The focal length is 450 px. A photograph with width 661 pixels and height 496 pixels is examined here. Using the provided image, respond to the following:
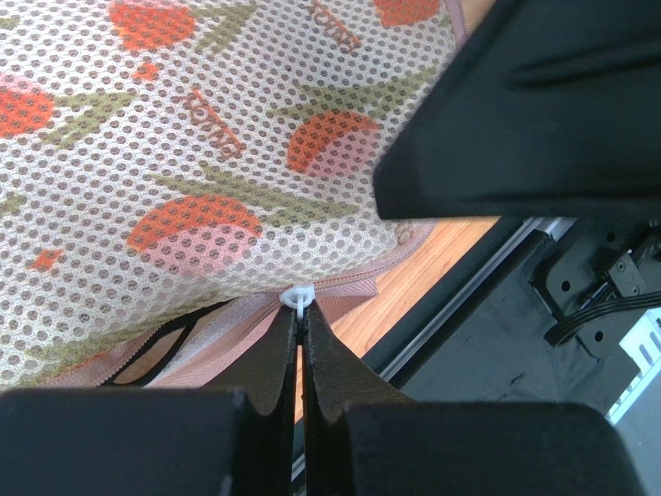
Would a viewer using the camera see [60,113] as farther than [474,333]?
No

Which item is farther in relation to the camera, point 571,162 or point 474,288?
point 474,288

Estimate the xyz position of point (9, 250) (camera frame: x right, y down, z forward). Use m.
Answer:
(-0.079, 0.001, 0.105)

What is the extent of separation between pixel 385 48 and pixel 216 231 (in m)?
0.080

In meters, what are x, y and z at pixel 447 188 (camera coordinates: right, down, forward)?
(0.022, -0.011, 0.088)

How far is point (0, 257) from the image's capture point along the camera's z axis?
0.104 m

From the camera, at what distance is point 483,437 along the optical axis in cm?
3.2

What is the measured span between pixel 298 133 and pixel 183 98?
0.034 metres

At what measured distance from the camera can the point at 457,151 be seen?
0.279 feet

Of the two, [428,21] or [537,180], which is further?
[428,21]

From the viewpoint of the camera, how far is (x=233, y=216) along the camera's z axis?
0.114m

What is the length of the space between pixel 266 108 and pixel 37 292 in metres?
0.077

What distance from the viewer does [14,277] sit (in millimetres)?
104

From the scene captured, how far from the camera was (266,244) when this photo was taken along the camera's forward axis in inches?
4.45

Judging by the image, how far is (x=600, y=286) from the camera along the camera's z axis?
0.261 metres

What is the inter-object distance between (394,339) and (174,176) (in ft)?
0.495

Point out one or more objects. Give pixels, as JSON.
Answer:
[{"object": "thin black strip", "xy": [175, 325]}]

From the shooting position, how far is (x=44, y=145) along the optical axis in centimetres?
11.2
